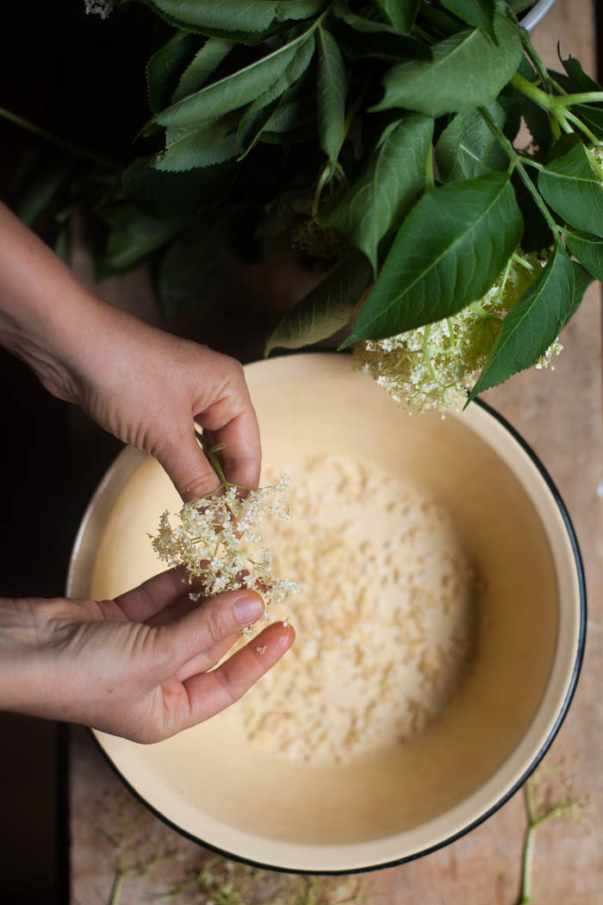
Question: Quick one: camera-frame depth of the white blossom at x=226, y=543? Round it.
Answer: Close to 59 cm.

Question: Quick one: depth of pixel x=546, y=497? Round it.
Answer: Close to 70 cm.

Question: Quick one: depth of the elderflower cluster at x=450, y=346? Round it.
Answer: Close to 59 cm.

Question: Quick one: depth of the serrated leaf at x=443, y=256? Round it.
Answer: Close to 52 cm.

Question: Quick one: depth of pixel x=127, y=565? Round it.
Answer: Close to 74 cm.

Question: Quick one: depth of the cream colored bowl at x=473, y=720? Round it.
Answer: Close to 75 cm.

